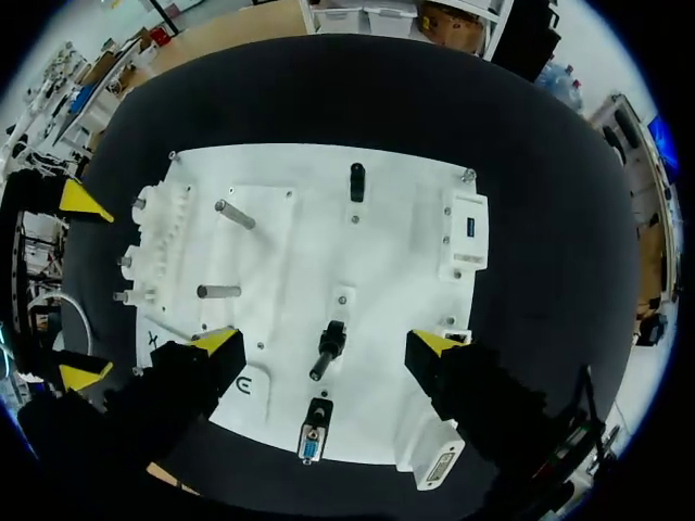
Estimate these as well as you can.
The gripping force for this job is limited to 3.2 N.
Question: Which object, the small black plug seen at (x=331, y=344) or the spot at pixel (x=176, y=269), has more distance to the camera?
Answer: spot at pixel (x=176, y=269)

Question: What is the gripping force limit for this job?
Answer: 3.2 N

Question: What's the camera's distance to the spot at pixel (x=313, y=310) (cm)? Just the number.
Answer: 15.4

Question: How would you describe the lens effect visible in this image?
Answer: Wide-angle fisheye distortion with dark corners.

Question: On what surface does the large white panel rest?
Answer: The white panel rests on a round black surface.

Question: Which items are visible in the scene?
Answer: The scene shows a white panel with metal posts and connectors, black gripper fingers with yellow tips, a black surface, and shelving in the background.

